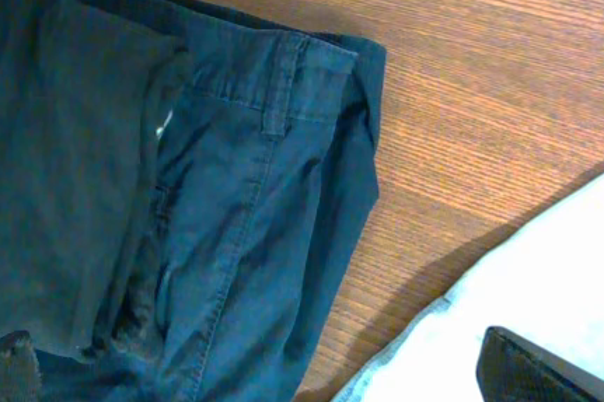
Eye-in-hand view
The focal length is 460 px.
### How far ahead of the fingertips is the cloth at column 592, row 283, measured along the gripper's pointing direction?
12.2 cm

### is the cloth at column 592, row 283 on the gripper's right side
Yes

